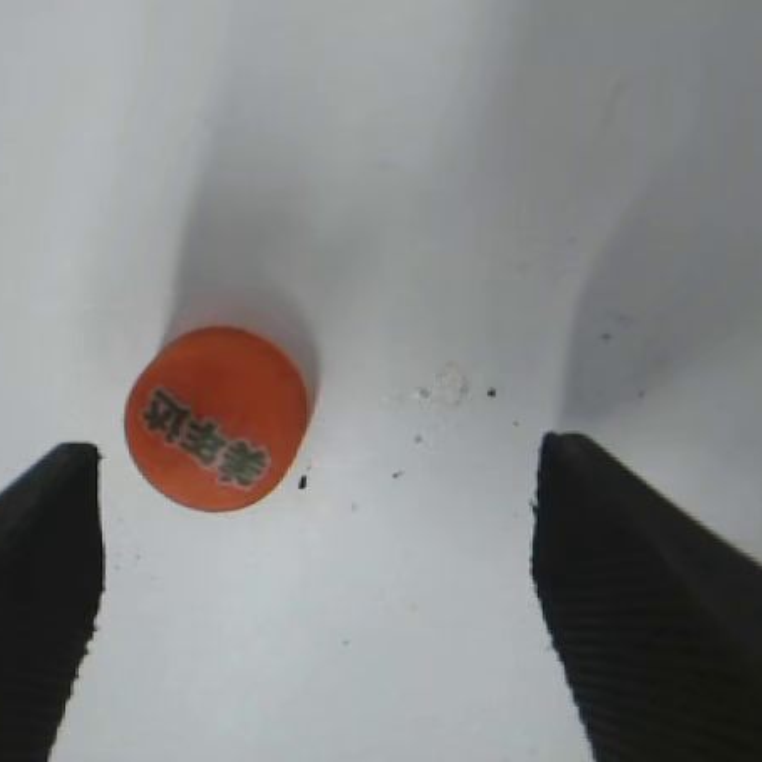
Which way should the end effector shift to line up with the cap at x=216, y=416, left or right? Left
